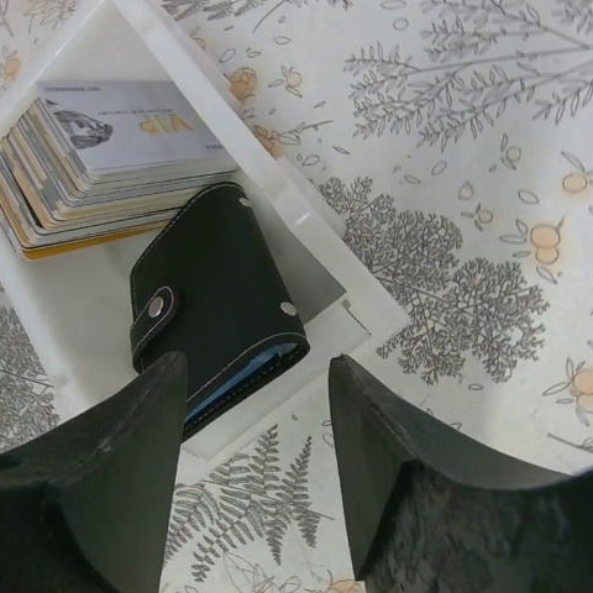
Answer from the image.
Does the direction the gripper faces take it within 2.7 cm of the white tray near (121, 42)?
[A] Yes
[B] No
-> [B] No
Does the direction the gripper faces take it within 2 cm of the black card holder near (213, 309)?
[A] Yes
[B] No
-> [B] No
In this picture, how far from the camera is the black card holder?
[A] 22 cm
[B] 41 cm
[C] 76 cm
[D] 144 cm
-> [A] 22 cm
